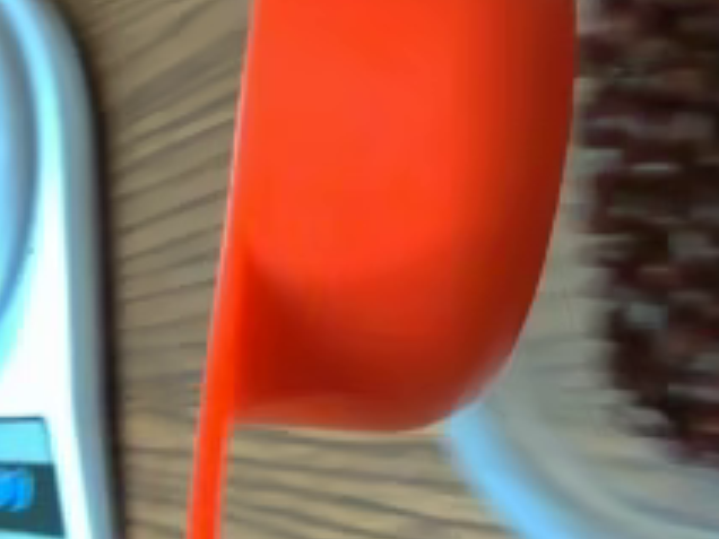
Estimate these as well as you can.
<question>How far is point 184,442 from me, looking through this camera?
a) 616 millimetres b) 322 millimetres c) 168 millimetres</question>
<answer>b) 322 millimetres</answer>
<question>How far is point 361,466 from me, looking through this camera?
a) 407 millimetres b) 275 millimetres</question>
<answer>b) 275 millimetres</answer>
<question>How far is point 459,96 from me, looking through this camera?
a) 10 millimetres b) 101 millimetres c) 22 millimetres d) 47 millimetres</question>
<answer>b) 101 millimetres</answer>
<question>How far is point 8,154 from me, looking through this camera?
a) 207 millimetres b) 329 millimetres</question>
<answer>b) 329 millimetres</answer>
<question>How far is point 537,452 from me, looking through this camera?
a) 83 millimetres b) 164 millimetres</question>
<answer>b) 164 millimetres</answer>
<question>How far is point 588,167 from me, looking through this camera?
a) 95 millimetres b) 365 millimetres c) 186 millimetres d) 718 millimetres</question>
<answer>c) 186 millimetres</answer>
